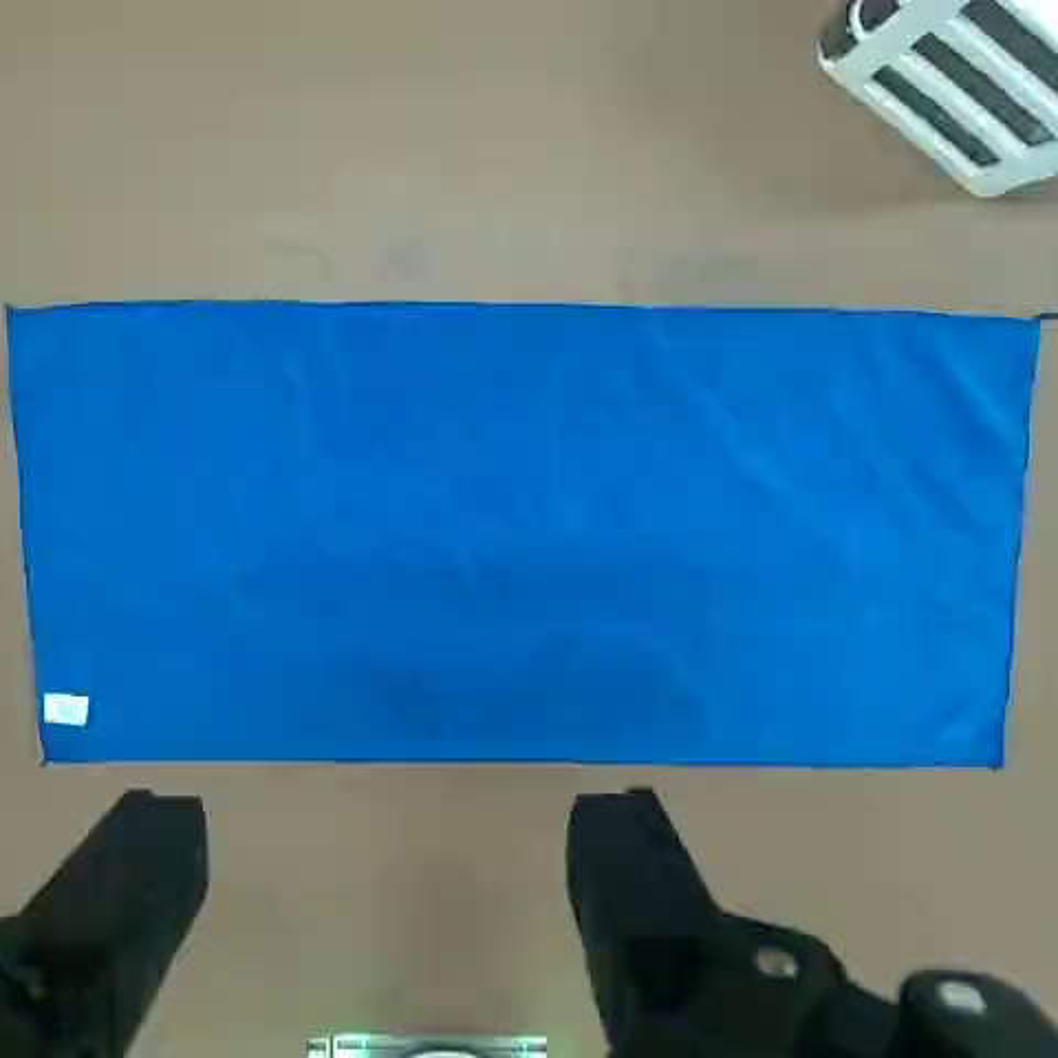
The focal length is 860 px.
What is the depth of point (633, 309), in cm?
60.7
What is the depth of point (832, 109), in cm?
58.6
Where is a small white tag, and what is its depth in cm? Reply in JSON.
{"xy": [60, 706], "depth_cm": 65.1}
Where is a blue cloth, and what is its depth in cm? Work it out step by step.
Position in the image: (331, 530)
Edge pixels: (24, 531), (1020, 537)
Size in pixels = √((1020 − 24)² + (537 − 531)²) = 996 px
Actual size ≈ 74.3 cm
Depth = focal length × actual size / size in pixels = 860 × 74.3 / 996 = 64.2 cm
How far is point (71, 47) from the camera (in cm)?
57.9
